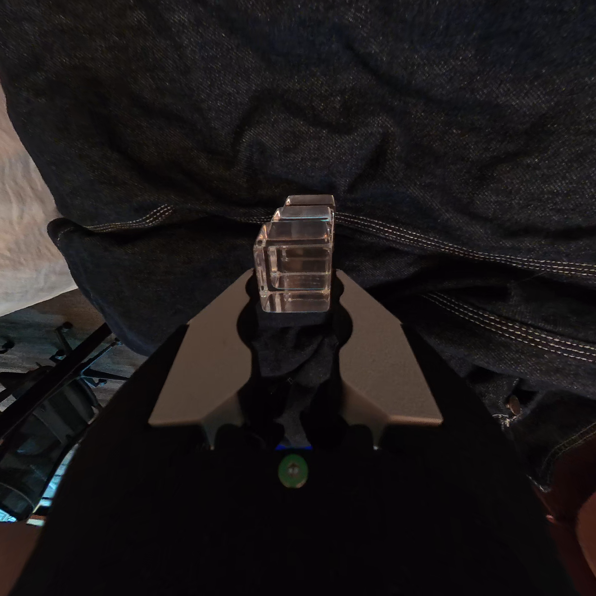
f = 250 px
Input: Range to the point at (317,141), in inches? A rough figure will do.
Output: Around 7 inches.
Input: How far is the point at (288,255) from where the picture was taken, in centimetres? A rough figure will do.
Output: Around 12 centimetres.
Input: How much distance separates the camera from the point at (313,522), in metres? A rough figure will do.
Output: Around 0.04 metres.
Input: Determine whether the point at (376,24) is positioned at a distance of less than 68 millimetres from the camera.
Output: No.
